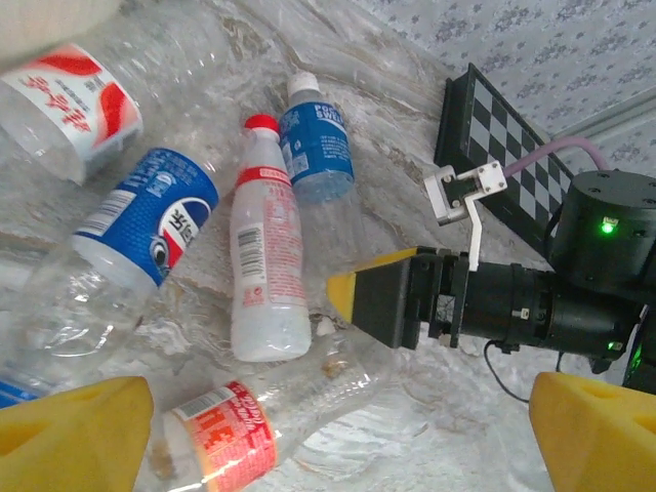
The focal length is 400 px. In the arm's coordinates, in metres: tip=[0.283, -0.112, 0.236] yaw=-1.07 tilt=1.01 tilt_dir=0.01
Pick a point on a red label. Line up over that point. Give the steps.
Red label: pixel (231, 433)
Spot straight below the gripper: (137, 406)
Offset right in the image ≈ 0.041 m
Offset up in the image ≈ -0.013 m
Image right, in the arm's axes = (cos(yaw), sin(yaw)) = (cos(-1.07), sin(-1.07)) = (0.480, -0.877)
Image up, in the arm's axes = (-sin(yaw), cos(yaw)) = (0.877, 0.480)
Move = offset right · image right + offset up · image up = 0.041 · (0.480, -0.877) + (-0.013) · (0.877, 0.480) = (0.008, -0.042) m
Target = tip + move = (0.283, -0.112) + (0.008, -0.042) = (0.291, -0.154) m
Distance to move = √(0.008² + (-0.042)²) = 0.043 m
Lined up already (within 0.02 m)? 0.043 ≥ 0.02, so no
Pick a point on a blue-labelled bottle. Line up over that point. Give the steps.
Blue-labelled bottle: pixel (313, 132)
Spot straight below the gripper: (137, 406)
Offset right in the image ≈ 0.085 m
Offset up in the image ≈ 0.212 m
Image right, in the arm's axes = (cos(yaw), sin(yaw)) = (cos(-1.07), sin(-1.07)) = (0.480, -0.877)
Image up, in the arm's axes = (-sin(yaw), cos(yaw)) = (0.877, 0.480)
Move = offset right · image right + offset up · image up = 0.085 · (0.480, -0.877) + 0.212 · (0.877, 0.480) = (0.227, 0.027) m
Target = tip + move = (0.283, -0.112) + (0.227, 0.027) = (0.510, -0.085) m
Distance to move = √(0.227² + 0.027²) = 0.229 m
Lined up already (within 0.02 m)? 0.229 ≥ 0.02, so no
